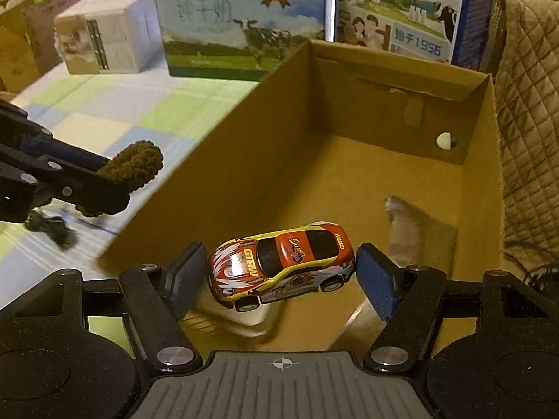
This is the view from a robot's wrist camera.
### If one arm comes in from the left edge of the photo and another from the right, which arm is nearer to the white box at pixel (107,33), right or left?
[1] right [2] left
[2]

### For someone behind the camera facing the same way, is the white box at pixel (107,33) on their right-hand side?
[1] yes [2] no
[2]

